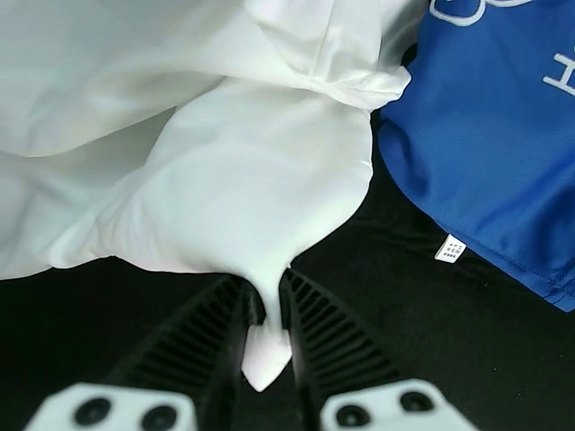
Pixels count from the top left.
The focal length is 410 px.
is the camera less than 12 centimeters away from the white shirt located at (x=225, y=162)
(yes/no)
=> No.
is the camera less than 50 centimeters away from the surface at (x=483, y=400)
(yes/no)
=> Yes.
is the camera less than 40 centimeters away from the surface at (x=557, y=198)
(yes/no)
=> Yes.
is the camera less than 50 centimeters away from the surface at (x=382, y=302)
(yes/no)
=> Yes.
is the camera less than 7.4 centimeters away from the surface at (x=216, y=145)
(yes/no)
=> No.
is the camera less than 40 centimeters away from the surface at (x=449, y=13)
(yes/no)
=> Yes.
